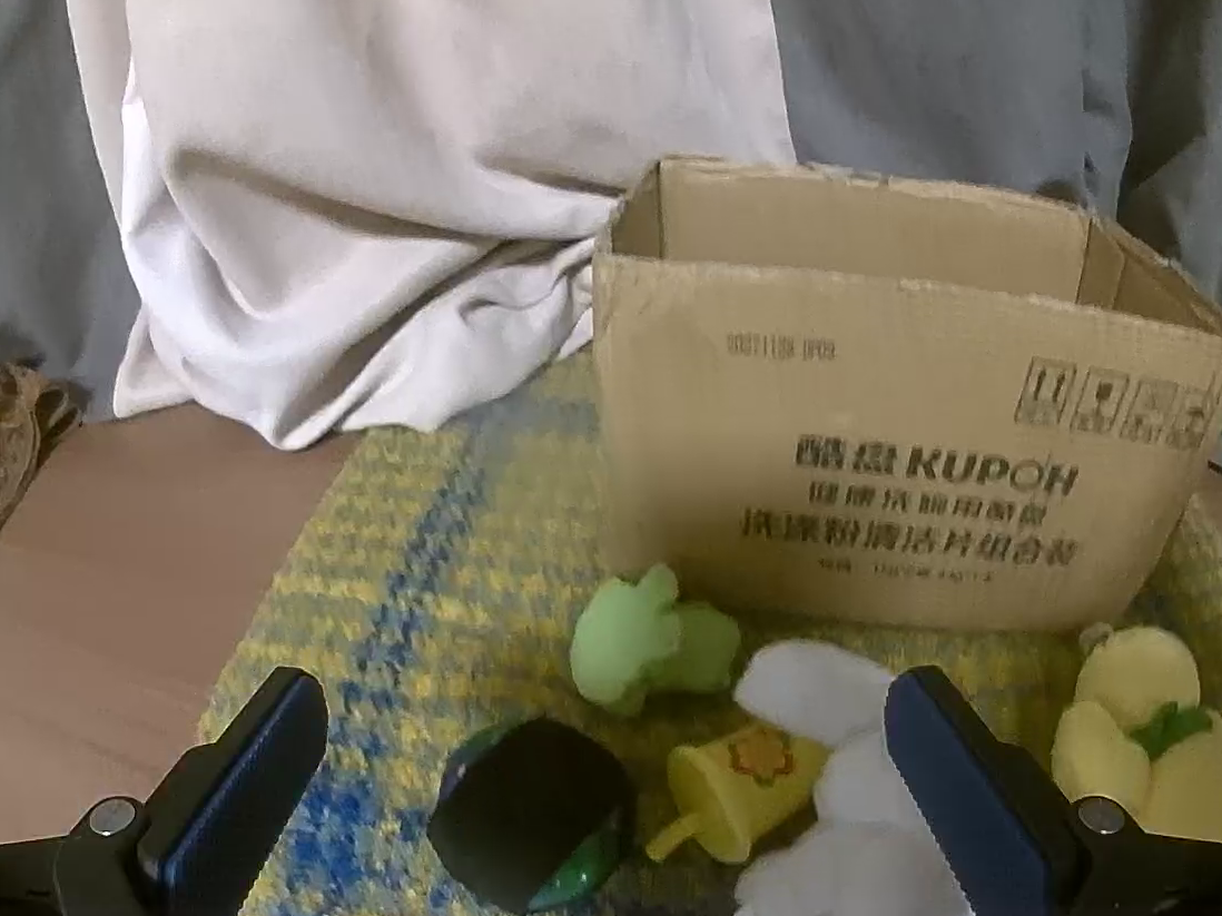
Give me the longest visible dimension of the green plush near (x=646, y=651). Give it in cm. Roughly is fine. About 6cm.
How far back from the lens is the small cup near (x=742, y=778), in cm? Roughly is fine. Its depth is about 19cm.
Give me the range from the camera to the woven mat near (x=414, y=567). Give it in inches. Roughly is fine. Close to 12in.
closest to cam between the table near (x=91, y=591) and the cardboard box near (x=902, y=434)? I'd say the cardboard box.
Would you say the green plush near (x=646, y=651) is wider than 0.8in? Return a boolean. true
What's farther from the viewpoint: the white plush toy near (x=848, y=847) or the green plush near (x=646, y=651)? Probably the green plush.
